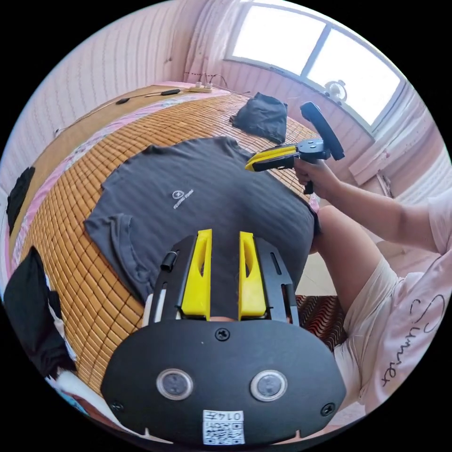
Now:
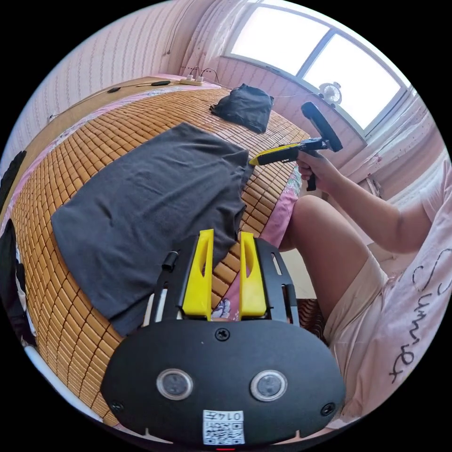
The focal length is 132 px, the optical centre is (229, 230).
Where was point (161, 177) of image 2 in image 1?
[208, 201]
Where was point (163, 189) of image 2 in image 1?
[214, 213]
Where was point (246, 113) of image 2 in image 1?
[266, 125]
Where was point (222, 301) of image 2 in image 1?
hidden
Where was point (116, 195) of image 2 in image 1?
[168, 220]
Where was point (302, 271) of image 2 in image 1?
[318, 269]
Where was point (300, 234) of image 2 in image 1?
[323, 241]
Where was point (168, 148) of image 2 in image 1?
[206, 169]
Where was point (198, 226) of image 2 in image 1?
hidden
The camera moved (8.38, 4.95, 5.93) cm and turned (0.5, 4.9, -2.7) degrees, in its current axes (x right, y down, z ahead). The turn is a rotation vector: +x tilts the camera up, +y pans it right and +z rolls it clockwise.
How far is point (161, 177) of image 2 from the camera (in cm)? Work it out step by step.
Same point in image 1: (208, 201)
Lens distortion: too large to triangulate
Depth by eye: about 28.1 cm
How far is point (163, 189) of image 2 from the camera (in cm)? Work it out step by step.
Same point in image 1: (214, 213)
Lens distortion: too large to triangulate
Depth by eye: about 27.2 cm
